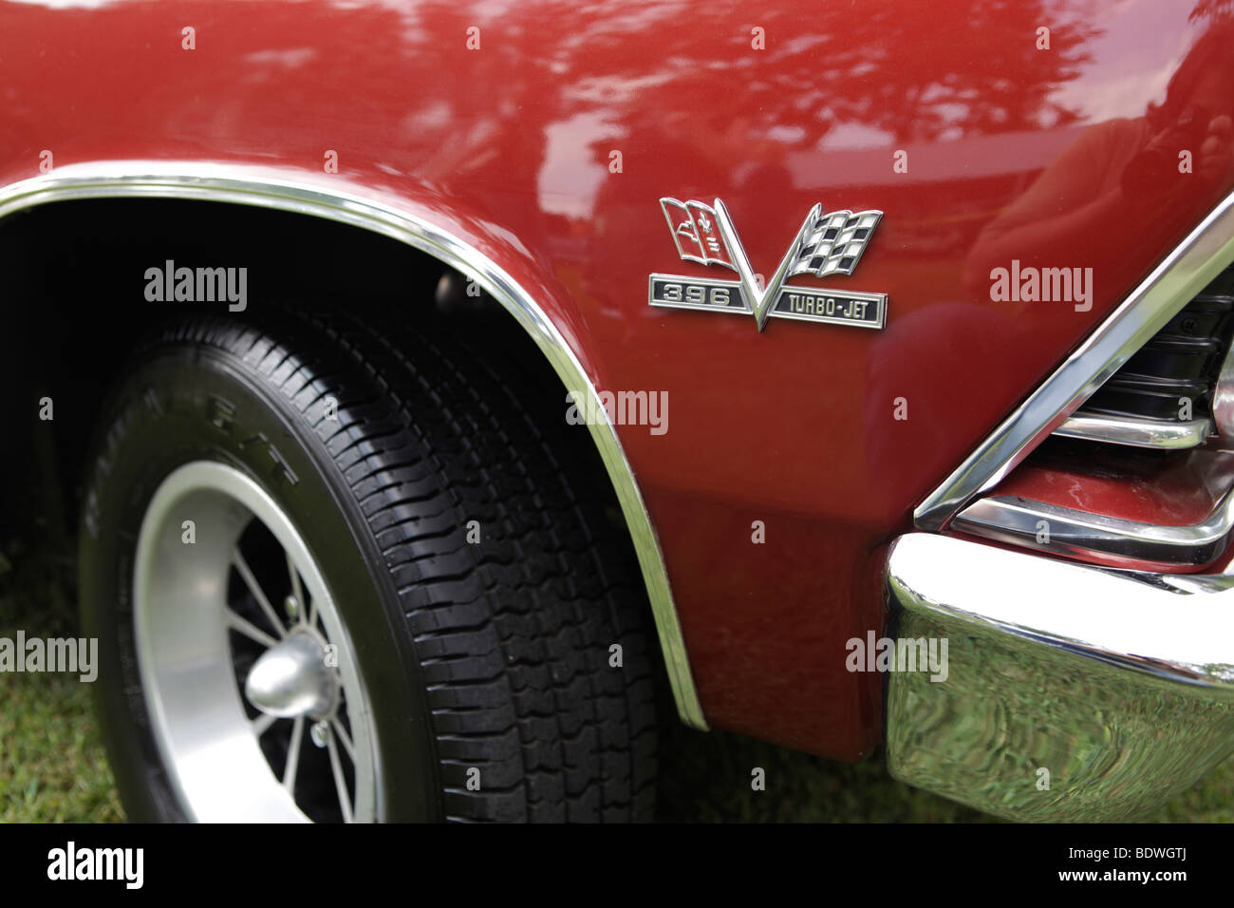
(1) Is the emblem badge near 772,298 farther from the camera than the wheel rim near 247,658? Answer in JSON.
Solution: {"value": false}
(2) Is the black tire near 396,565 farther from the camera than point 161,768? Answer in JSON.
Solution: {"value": false}
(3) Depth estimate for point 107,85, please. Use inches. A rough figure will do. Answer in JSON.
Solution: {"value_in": 46}
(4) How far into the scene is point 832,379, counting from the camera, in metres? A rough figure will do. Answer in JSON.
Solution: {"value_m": 0.94}
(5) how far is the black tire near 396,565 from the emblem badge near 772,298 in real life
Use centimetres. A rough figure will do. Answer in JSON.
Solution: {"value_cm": 34}
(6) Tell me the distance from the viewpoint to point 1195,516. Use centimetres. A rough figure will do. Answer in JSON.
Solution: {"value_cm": 92}
